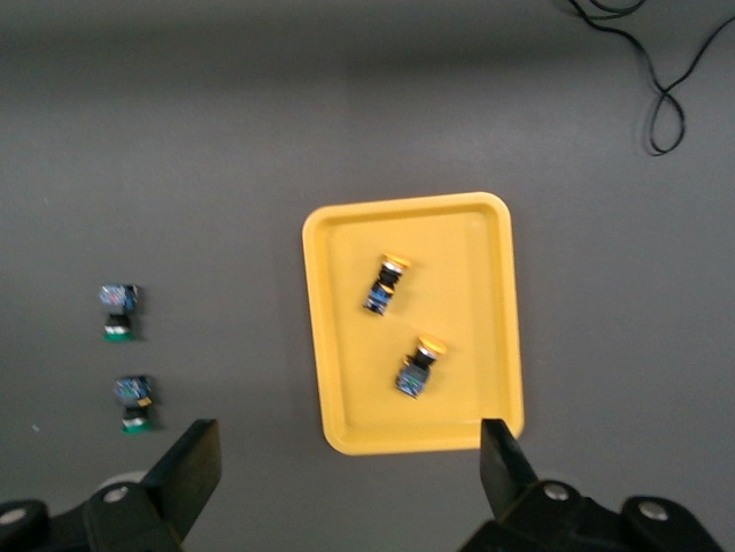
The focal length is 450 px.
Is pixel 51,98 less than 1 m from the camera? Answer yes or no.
Yes.

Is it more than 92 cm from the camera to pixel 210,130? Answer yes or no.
No.

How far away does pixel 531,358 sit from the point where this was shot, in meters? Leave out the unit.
0.602

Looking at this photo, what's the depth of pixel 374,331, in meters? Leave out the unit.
0.612

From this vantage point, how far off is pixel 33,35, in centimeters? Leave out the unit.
61.2

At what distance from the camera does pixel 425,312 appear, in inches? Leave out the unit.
23.8

